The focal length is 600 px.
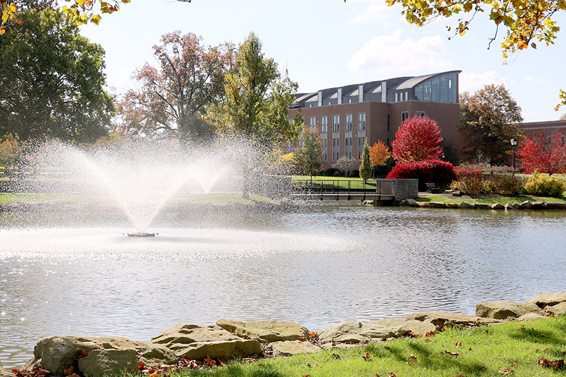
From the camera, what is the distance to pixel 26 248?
15.8 metres

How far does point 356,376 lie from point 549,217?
27.7 metres

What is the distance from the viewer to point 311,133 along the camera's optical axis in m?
66.9

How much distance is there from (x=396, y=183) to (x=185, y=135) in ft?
81.1

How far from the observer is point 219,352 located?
6704 millimetres

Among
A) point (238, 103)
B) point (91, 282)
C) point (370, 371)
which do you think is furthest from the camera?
point (238, 103)

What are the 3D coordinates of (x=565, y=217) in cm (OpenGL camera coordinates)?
(1339, -135, -3039)

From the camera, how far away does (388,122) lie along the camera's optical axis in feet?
255

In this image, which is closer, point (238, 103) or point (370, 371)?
point (370, 371)

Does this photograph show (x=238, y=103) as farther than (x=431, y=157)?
No

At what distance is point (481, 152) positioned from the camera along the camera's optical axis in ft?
230

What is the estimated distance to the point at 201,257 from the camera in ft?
49.4

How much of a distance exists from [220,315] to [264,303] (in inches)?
41.7

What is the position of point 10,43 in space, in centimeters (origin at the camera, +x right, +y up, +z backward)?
(-2078, 1105, -4340)

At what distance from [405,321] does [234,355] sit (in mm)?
2892

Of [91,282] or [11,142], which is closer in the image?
[91,282]

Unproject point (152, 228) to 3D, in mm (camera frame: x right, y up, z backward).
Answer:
(-4708, -1449, -21395)

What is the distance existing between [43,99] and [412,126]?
3197cm

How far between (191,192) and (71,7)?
36.3m

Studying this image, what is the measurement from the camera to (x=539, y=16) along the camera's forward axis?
32.7 ft

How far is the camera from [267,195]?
41522mm

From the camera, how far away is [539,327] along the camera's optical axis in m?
7.68

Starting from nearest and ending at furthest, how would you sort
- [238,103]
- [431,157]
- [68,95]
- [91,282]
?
[91,282] < [238,103] < [68,95] < [431,157]
